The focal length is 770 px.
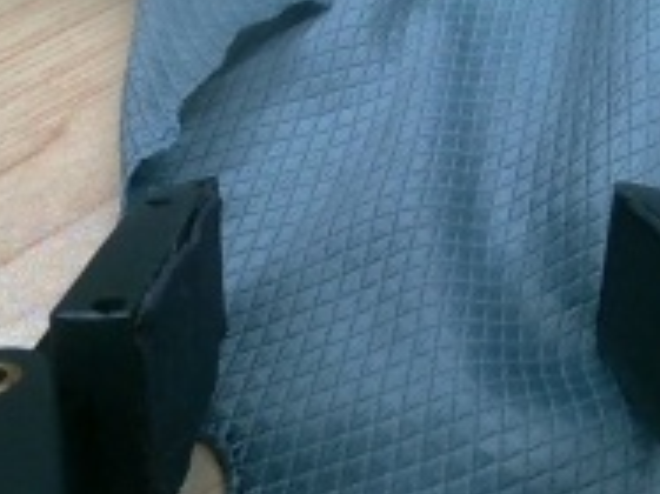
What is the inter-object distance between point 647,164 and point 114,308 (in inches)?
2.86

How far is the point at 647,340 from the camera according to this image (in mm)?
82

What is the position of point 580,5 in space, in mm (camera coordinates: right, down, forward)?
(44, -43, 133)

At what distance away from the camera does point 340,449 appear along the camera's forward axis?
0.10 meters

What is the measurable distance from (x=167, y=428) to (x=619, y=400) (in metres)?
0.06

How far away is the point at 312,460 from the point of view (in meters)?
0.10

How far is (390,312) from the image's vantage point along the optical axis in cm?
11.0

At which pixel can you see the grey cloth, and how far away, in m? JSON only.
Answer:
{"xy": [506, 128], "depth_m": 0.123}

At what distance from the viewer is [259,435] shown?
0.337 ft

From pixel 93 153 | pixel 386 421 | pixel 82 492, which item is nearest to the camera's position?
pixel 82 492

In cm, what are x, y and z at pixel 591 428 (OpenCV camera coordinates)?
(3.5, 2.4, 10.2)

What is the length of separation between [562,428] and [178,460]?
5.2 centimetres

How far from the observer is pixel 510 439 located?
102 mm

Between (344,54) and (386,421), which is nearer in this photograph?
(386,421)

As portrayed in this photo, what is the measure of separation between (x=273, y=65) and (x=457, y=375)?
62 millimetres

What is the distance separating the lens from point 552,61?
0.419 ft

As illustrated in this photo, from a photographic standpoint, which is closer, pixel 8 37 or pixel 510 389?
pixel 510 389

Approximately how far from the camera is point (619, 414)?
0.333 ft
